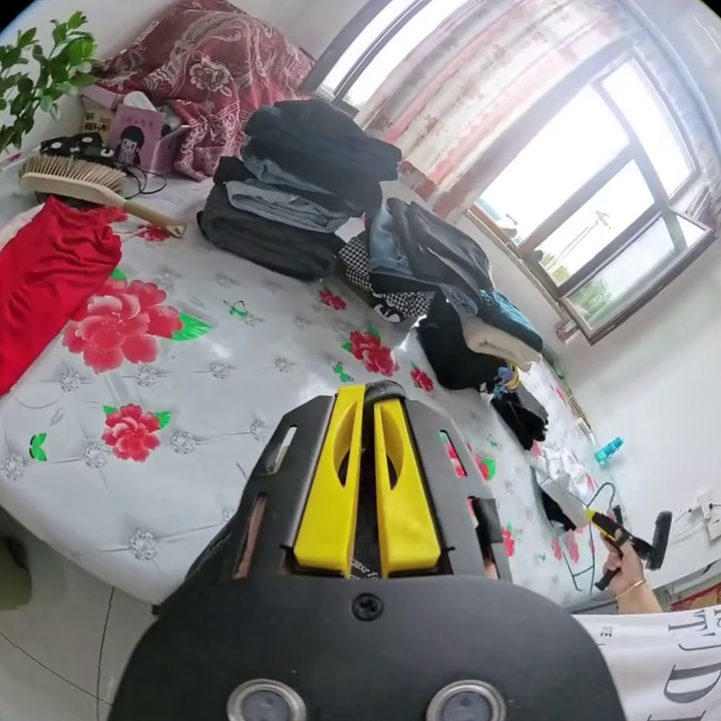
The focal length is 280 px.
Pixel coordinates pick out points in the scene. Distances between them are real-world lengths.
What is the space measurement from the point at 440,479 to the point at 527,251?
2.45 meters

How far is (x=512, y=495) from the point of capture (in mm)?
650

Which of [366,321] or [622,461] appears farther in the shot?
[622,461]

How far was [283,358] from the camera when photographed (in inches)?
20.30

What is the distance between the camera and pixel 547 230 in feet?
5.91

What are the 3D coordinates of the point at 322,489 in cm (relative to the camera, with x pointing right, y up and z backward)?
(-1.1, -3.6, -7.4)

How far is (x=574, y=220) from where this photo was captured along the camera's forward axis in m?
1.70

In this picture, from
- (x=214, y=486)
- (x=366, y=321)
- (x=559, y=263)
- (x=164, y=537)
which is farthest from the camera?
(x=559, y=263)

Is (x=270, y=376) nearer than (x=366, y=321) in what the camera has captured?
Yes

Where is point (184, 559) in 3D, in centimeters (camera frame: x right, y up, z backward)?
(-20.0, -21.3, -22.6)

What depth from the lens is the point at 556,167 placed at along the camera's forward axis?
4.807 feet

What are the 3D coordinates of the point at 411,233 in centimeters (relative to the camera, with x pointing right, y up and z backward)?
(12.2, 31.4, -65.1)

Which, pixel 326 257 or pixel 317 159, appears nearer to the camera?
pixel 317 159

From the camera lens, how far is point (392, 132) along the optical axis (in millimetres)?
1314

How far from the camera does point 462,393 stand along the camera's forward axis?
0.83 metres

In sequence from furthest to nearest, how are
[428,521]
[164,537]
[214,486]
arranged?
[214,486], [164,537], [428,521]

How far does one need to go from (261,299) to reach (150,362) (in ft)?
0.92

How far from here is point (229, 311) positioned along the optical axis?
50.8 centimetres

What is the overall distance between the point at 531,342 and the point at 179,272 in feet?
3.03

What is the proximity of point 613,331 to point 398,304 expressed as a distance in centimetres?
221.5

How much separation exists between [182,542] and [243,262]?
586mm

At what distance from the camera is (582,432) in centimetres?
162.9

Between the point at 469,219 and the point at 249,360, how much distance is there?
174.4cm
